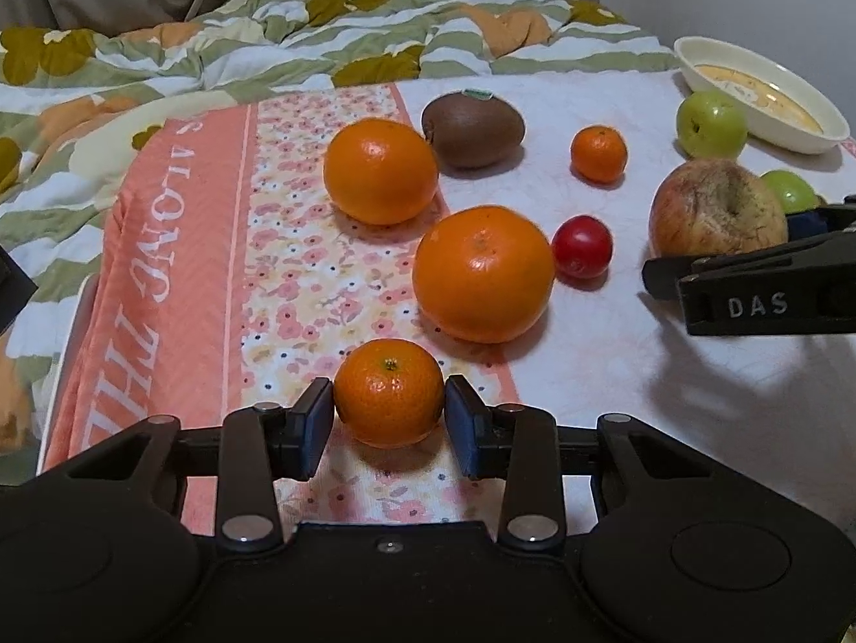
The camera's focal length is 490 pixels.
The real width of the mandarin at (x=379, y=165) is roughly 5.7cm.
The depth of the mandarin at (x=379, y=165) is 22.3cm.
